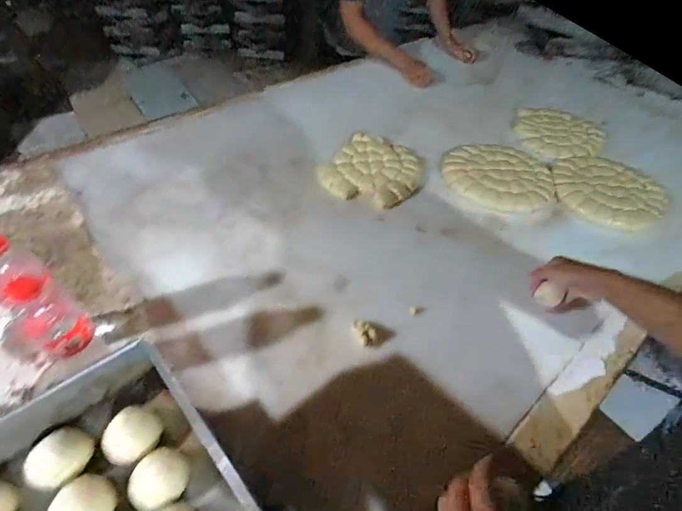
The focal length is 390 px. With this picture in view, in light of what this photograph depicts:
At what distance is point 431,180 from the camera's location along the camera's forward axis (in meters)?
0.938

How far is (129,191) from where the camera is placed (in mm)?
1022

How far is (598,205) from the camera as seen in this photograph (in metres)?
0.898

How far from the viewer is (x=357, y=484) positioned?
54.4cm

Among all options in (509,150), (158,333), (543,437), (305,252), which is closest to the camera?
(543,437)

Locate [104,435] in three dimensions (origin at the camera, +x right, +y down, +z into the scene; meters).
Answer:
(-0.230, 0.175, 0.376)

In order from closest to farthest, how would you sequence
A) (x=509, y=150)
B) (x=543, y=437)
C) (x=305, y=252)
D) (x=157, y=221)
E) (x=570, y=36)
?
(x=543, y=437) < (x=157, y=221) < (x=305, y=252) < (x=509, y=150) < (x=570, y=36)

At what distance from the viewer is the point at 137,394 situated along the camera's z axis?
0.420m

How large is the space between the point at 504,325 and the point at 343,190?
0.456 metres

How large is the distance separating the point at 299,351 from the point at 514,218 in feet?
1.916

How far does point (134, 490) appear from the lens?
1.163ft

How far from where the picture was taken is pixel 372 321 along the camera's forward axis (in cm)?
69.7

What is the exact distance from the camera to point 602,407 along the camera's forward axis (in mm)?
619

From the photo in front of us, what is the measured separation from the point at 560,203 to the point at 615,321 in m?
0.327

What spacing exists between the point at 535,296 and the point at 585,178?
0.441 m

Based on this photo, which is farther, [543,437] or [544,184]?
[544,184]

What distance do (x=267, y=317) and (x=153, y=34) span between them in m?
1.735

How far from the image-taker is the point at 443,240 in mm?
864

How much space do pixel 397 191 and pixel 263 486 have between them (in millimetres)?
641

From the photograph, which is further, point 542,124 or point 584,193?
point 542,124

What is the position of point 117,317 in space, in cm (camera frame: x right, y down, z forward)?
(-39.4, 10.9, 68.1)

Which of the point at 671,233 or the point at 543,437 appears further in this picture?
the point at 671,233

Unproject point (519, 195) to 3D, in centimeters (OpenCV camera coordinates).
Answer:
(42.8, -14.4, 92.7)
